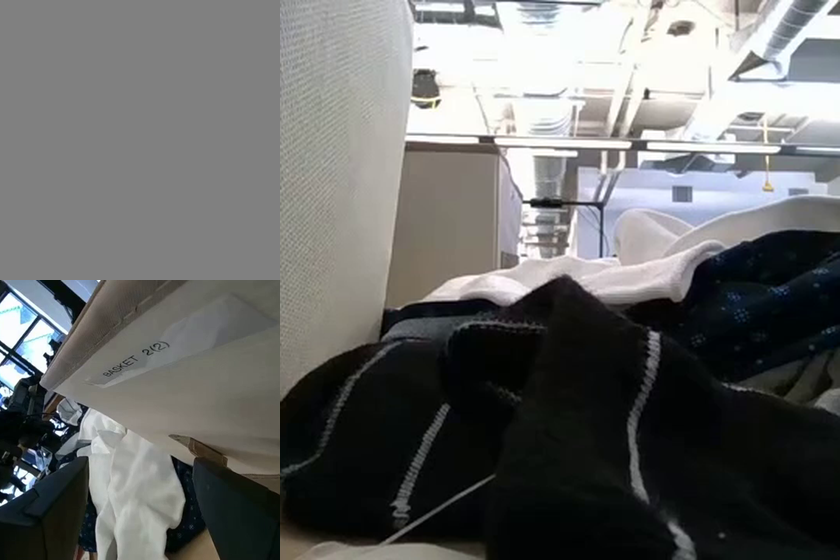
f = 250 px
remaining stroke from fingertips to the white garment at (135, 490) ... 12.2 cm.
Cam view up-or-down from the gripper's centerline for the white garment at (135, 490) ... Down.
